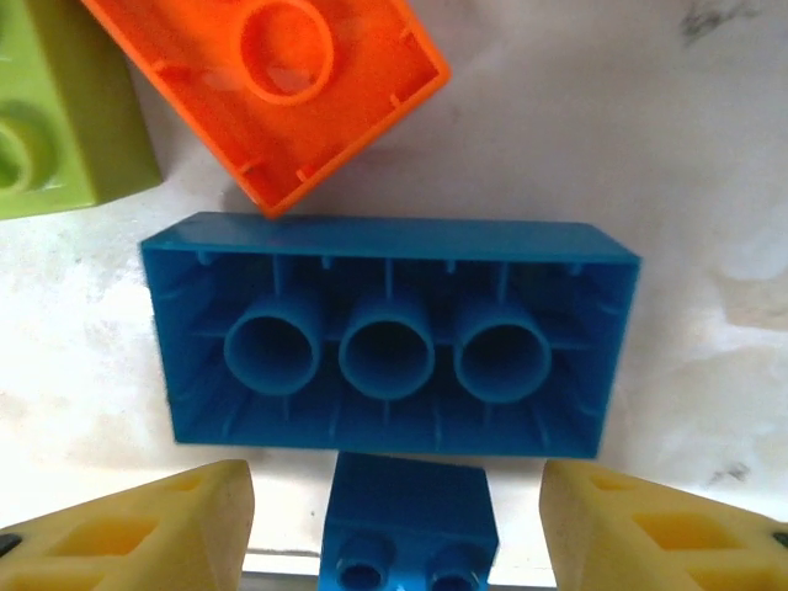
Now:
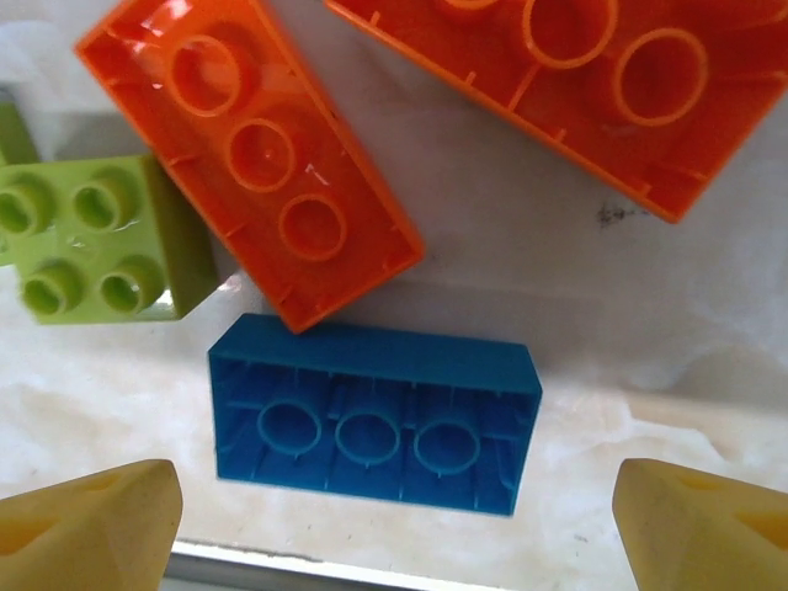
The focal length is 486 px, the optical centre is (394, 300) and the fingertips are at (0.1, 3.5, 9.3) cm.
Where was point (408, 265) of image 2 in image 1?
[428, 92]
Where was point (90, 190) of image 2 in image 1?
out of view
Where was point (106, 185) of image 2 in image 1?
out of view
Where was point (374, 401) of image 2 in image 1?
[393, 303]
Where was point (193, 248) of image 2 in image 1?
[115, 110]
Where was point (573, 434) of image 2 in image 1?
[646, 354]
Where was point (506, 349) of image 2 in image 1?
[567, 226]
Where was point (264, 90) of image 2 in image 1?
out of view
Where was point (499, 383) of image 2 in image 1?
[576, 252]
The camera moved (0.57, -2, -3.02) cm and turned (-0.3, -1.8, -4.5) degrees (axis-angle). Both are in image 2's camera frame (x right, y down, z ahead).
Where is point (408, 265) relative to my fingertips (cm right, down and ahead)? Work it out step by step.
In image 1: (428, 92)
Lens distortion: small
Without the rotation = (428, 92) rotated by (0.3, 1.8, 4.5) degrees = (460, 92)
Disparity in y = 92 - 265 = -173 px
Pixels from centre = 92 - 300 = -208 px
Depth = (focal length * move down - pixels from centre * move ahead) / disparity = (486 * (-2) - (-208) * (-3.02)) / (-173) = (-972 - 628.16) / (-173) = -1600.16 / (-173) = 9.2 cm
Right of the camera = (x - centre x) * depth / focal length = (408 - 394) * 9.2 / 486 = 0.3 cm
Down from the camera = (y - centre y) * depth / focal length = (265 - 300) * 9.2 / 486 = -0.7 cm
From the fingertips = (right, down, depth) - fingertips = (0.3, -0.7, 9.2) - (0.1, 3.5, 9.3) = (0.2, -4.2, -0.1) cm
Would the fingertips close on that exact spot? no
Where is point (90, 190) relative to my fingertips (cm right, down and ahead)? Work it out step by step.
In image 1: out of view, so can't triangulate
Depth ~ 8.6 cm
Right of the camera = (x - centre x) * depth / focal length = (90 - 394) * 8.6 / 486 = -5.4 cm
Down from the camera = (y - centre y) * depth / focal length = (190 - 300) * 8.6 / 486 = -1.9 cm
From the fingertips = (right, down, depth) - fingertips = (-5.4, -1.9, 8.6) - (0.1, 3.5, 9.3) = (-5.5, -5.4, -0.7) cm
Would the fingertips close on that exact spot? no
